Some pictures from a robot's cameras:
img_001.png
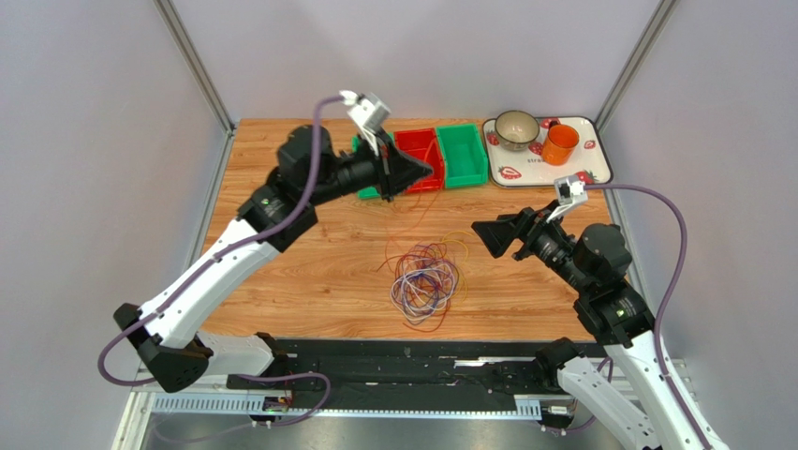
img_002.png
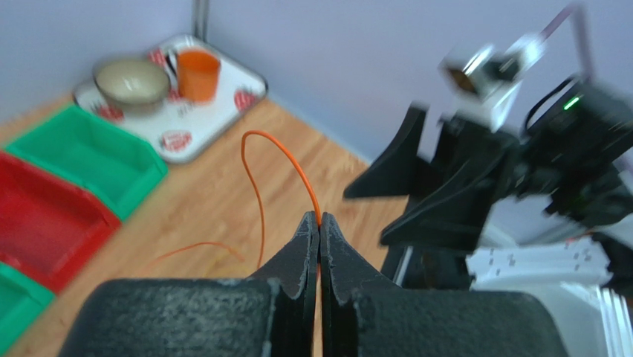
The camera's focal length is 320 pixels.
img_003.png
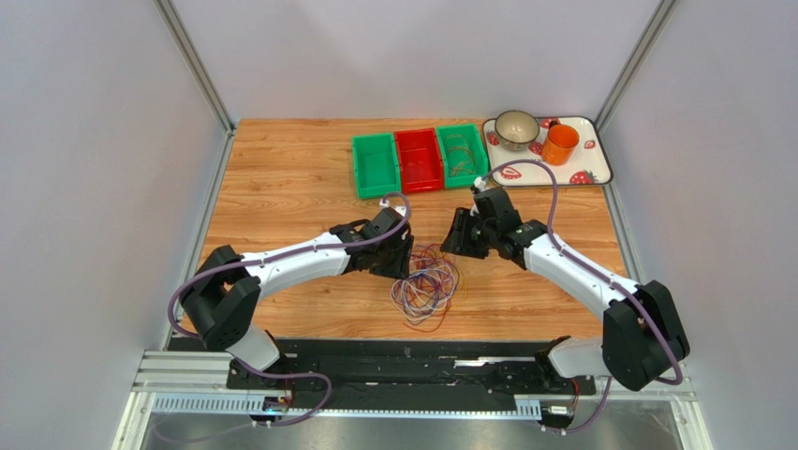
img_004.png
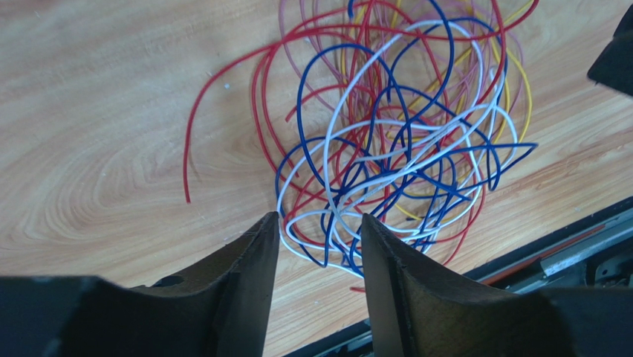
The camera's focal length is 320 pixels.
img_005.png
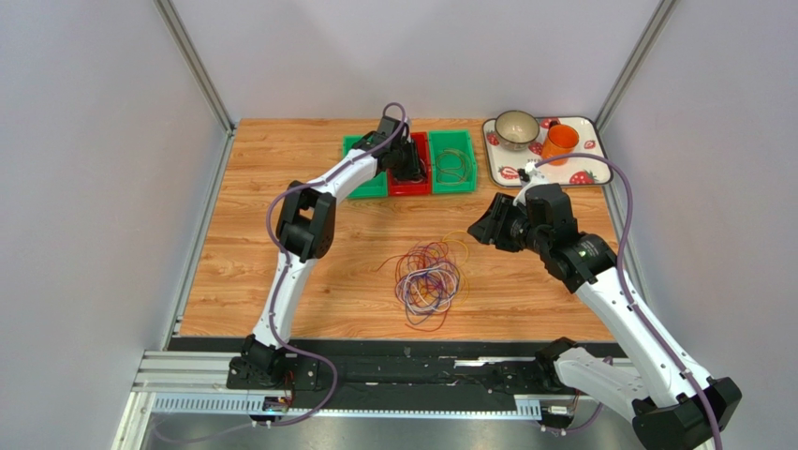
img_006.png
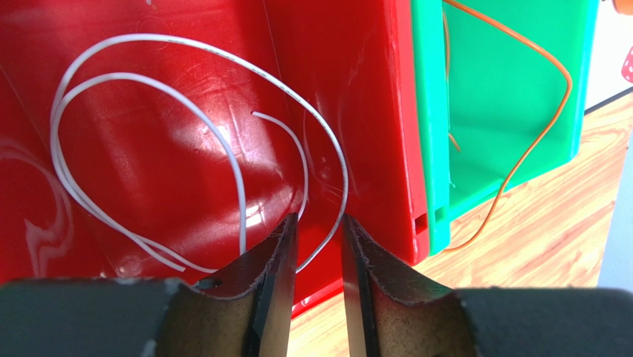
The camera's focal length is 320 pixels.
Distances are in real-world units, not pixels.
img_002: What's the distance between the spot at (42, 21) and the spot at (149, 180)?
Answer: 300 mm
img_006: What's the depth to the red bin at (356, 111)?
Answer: 118 mm
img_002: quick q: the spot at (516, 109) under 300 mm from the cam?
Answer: no
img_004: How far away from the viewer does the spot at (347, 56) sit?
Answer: 176 mm
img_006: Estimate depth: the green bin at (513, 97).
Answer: 187 mm
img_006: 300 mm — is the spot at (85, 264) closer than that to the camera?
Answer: yes
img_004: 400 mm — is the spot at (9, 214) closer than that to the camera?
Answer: yes
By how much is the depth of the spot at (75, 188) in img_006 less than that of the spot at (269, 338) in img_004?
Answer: 119 mm
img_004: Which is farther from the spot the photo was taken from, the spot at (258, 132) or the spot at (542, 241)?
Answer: the spot at (542, 241)
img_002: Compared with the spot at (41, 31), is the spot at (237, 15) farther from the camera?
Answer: yes
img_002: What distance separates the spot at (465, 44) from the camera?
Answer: 607 mm
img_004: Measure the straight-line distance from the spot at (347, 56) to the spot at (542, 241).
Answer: 243 mm
